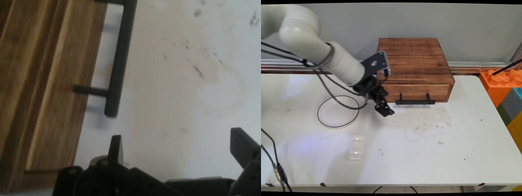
Q1. What's the spatial distance between the black handle located at column 118, row 61 and the spot at column 89, row 11? Roughly is fine. Say it as you would aloud.
A1. Eight centimetres

Q2. how far apart the spot at column 181, row 77 and the spot at column 189, row 140
Roughly is fine. Say it as you would aloud.
A2. Nine centimetres

Q3. distance camera the spot at column 240, row 39
Roughly is fine. Say it as you would aloud.
A3. Thirty-six centimetres

Q4. How far away does the black handle located at column 118, row 61 sit from the point where this was shot? Roughly is fine. Say it as you would aloud.
A4. Twenty-nine centimetres

Q5. How much distance separates the camera from the spot at column 189, row 140? Roughly is fine. Say it as you would aloud.
A5. Thirty-three centimetres

Q6. Check the photo: how much farther is the spot at column 181, row 77 than the spot at column 3, row 70? Roughly is fine. Say it as you would aloud.
A6. Thirteen centimetres

Q7. What distance is the spot at column 89, row 11 from the camera at? Roughly is fine. Say it as you would aloud.
A7. Thirty-two centimetres

Q8. What's the depth to the spot at column 222, row 123? Roughly is fine. Say it as you would aloud.
A8. Thirty-three centimetres

